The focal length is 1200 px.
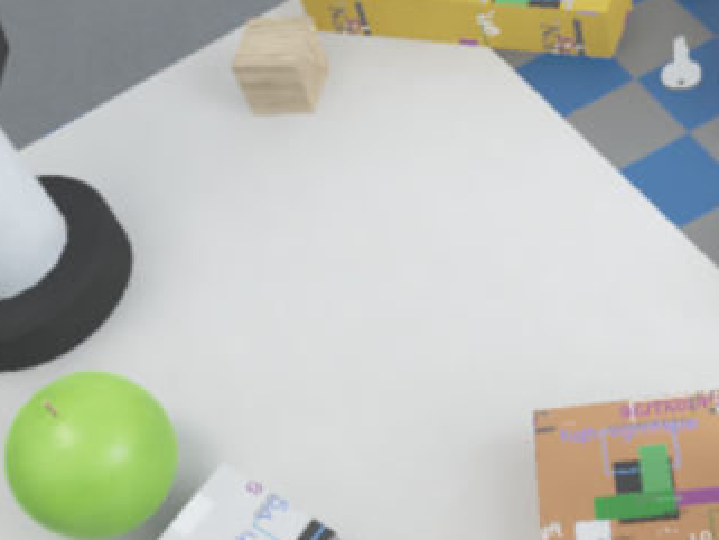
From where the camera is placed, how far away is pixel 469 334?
58.1 centimetres

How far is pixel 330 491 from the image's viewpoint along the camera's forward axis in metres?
0.55

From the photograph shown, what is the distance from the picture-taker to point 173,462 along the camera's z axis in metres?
0.55

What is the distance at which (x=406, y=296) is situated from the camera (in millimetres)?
606

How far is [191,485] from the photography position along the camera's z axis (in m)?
0.57

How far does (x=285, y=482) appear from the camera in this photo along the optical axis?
55.6 centimetres
